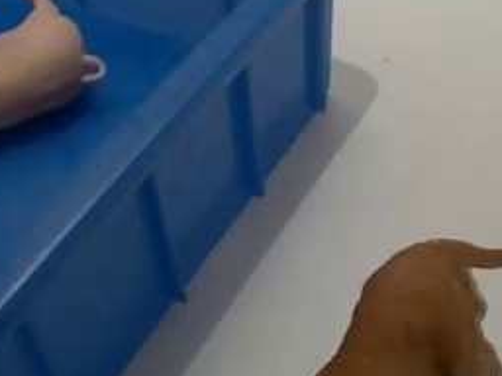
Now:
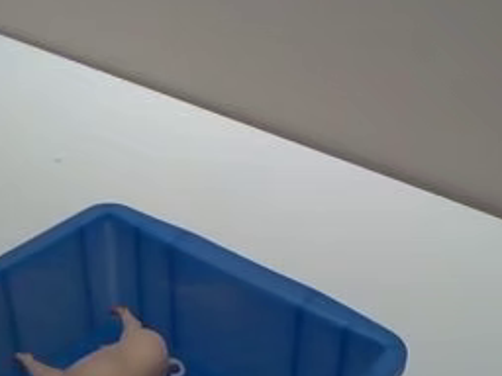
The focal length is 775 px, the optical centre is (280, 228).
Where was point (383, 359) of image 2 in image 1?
out of view
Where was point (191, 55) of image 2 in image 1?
out of view
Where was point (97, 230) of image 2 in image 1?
out of view
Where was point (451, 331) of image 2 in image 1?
out of view
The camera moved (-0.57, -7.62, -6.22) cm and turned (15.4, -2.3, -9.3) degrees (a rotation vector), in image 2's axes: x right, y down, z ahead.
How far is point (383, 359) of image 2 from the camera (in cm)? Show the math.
Same point in image 1: out of view, so can't triangulate
Depth by eye ≈ 30.8 cm
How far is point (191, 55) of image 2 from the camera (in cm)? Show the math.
Same point in image 1: out of view, so can't triangulate
Depth by eye ≈ 64.5 cm
